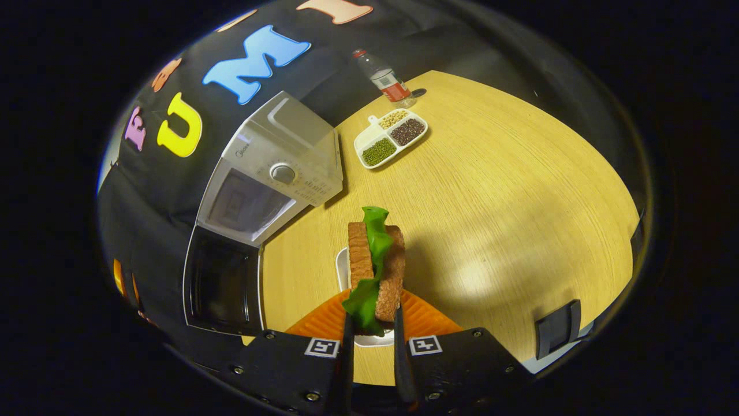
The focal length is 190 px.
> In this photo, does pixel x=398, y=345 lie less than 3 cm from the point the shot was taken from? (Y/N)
N
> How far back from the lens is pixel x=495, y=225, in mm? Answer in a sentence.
Seen from the camera, pixel x=495, y=225 lies at a depth of 179 mm.
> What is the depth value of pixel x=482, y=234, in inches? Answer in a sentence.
From where the picture was taken, pixel x=482, y=234 is about 7.3 in away.
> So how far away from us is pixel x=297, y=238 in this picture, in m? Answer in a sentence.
Along the camera's viewing axis, pixel x=297, y=238 is 0.423 m out.
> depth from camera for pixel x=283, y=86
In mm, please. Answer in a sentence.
Pixel x=283, y=86 is at a depth of 419 mm.
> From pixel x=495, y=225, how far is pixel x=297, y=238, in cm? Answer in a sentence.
The segment joining pixel x=495, y=225 and pixel x=297, y=238 has a length of 41.2 cm.
